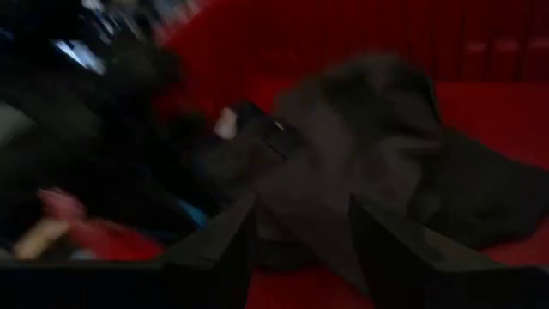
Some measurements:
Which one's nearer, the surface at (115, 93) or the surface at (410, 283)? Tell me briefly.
Should be the surface at (410, 283).
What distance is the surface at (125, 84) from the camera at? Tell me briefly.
19.0 cm, roughly.
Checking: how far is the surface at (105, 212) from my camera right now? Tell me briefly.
Approximately 19.3 cm.
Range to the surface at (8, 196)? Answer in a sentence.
It's 13.6 cm away.
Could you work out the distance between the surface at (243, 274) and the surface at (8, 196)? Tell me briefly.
13.4 cm or so.
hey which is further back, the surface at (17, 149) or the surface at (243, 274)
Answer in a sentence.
The surface at (17, 149) sits farther back.
